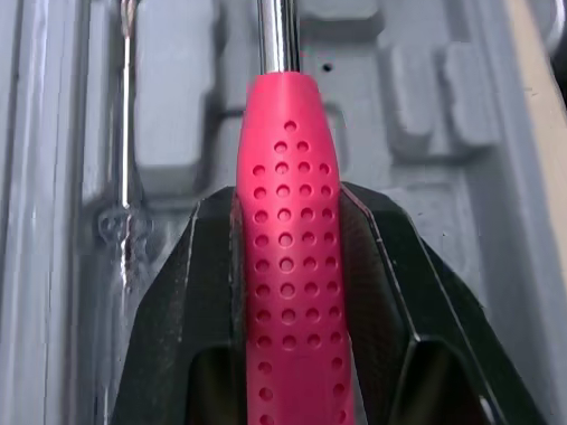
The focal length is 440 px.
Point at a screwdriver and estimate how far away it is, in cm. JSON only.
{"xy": [300, 397], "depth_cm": 8.1}
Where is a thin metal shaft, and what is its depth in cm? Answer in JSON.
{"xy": [277, 17], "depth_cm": 11.0}
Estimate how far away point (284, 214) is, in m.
0.091
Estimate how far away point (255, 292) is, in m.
0.088
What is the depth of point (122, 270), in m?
0.100
